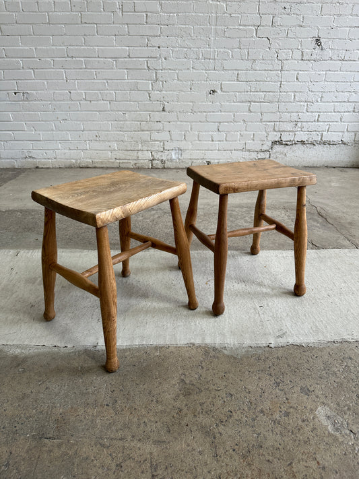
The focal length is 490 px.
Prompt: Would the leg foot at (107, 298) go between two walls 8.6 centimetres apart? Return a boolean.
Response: True

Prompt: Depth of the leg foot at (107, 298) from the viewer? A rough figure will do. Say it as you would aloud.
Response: One hundred thirty-four centimetres.

